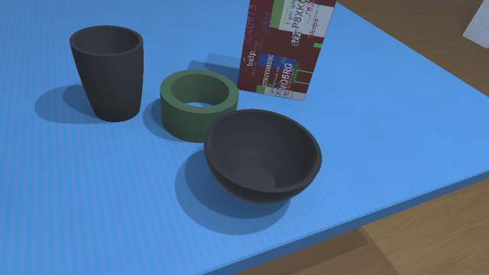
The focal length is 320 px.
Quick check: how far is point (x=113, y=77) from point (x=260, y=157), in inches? 8
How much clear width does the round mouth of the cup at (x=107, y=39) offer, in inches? 3
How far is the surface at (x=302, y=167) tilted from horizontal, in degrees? 61
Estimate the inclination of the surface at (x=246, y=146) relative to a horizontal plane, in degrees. 52
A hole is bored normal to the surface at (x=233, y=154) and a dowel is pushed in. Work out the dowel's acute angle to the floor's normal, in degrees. 49
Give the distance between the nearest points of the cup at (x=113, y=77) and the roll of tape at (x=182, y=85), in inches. 1
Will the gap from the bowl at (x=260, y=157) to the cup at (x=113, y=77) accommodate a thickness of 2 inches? Yep
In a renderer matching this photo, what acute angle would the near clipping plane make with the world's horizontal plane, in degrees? 49
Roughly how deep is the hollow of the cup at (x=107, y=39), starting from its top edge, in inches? 4
